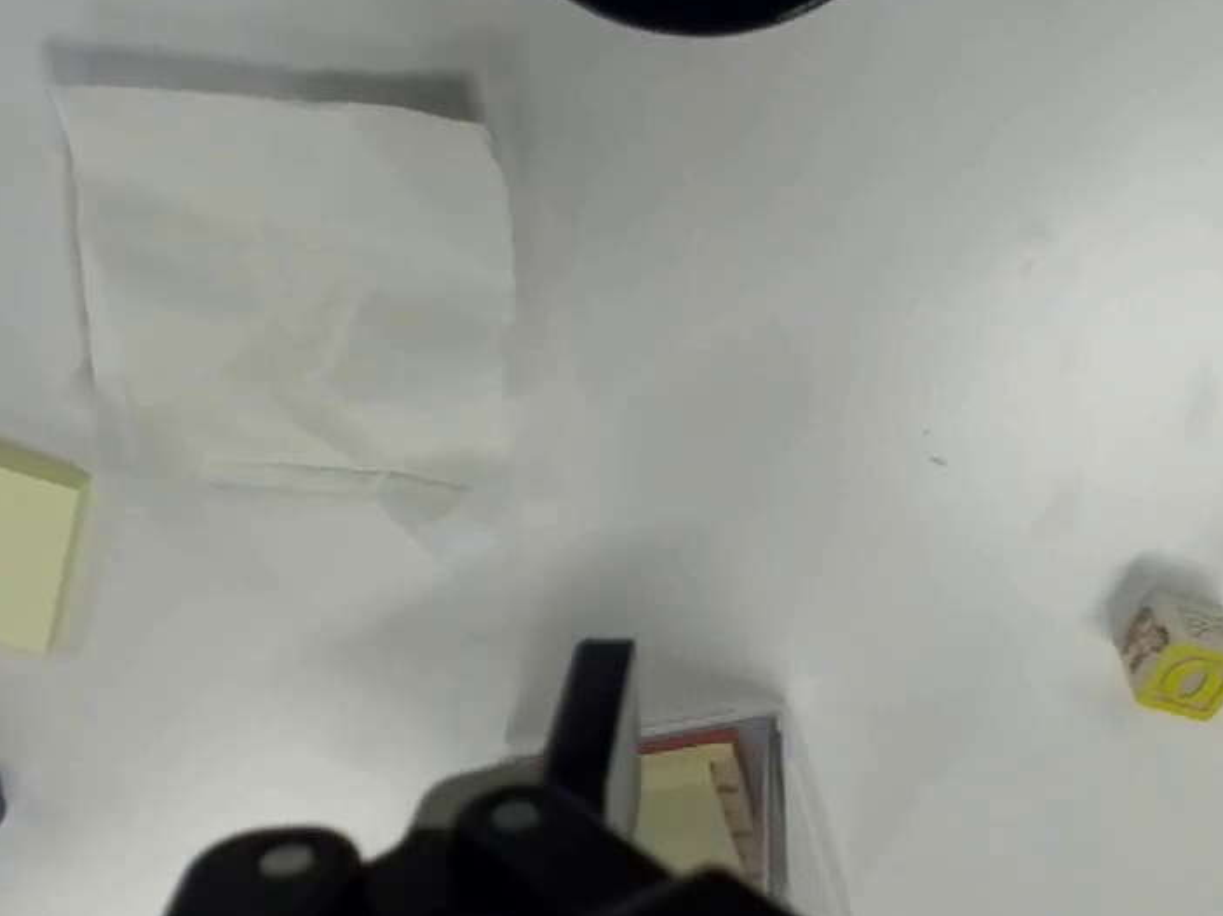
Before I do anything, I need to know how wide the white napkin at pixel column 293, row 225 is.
From the image, the width of the white napkin at pixel column 293, row 225 is estimated at 13.1 centimetres.
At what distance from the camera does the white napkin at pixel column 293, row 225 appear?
The range from the camera to the white napkin at pixel column 293, row 225 is 37.7 centimetres.
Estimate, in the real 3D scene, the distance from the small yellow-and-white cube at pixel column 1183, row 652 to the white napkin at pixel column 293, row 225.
The actual distance between the small yellow-and-white cube at pixel column 1183, row 652 and the white napkin at pixel column 293, row 225 is close to 32.0 centimetres.
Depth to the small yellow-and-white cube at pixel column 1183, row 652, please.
Along the camera's viewing axis, the small yellow-and-white cube at pixel column 1183, row 652 is 44.0 centimetres out.
